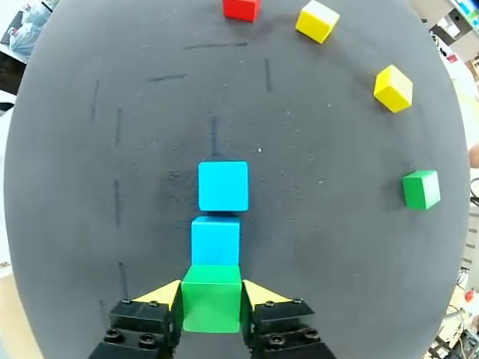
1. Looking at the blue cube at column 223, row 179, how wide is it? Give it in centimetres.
3.0 centimetres.
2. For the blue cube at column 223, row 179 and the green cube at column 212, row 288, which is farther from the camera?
The blue cube.
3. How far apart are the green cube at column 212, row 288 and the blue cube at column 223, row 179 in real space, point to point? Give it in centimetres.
6.4 centimetres.
